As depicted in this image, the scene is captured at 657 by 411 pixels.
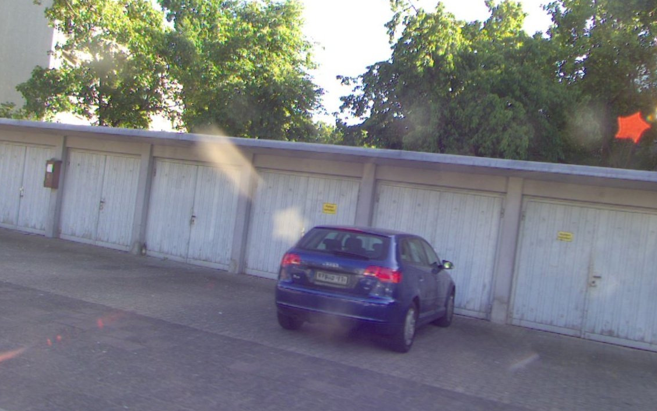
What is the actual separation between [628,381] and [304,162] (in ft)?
23.9

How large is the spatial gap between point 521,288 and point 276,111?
18.2 m

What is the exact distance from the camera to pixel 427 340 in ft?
26.4

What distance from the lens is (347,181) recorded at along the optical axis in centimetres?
1172

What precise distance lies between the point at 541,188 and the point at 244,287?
19.0 feet

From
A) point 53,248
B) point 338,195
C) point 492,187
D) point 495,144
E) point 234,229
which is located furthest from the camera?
point 495,144

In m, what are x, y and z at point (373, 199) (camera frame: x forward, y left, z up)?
(11.42, -0.91, 0.11)

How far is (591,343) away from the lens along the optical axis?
9428mm

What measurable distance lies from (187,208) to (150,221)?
1122 millimetres

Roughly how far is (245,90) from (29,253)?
12.2 metres

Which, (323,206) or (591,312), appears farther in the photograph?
(323,206)

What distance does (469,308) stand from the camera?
34.3ft

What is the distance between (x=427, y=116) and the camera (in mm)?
22727

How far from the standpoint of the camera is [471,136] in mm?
19180

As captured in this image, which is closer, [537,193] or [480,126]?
[537,193]

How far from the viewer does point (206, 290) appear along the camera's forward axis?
33.8ft

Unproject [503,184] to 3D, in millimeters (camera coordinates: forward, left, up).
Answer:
(10284, -3165, 363)

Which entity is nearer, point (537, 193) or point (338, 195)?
point (537, 193)

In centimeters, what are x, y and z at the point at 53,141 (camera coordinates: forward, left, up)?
(1526, 707, 155)

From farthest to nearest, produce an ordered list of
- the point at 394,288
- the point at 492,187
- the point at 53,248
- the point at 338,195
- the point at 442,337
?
the point at 53,248 > the point at 338,195 > the point at 492,187 > the point at 442,337 > the point at 394,288

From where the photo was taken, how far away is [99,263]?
12.1 metres

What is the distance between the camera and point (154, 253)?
1365cm

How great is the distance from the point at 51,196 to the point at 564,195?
12263 mm
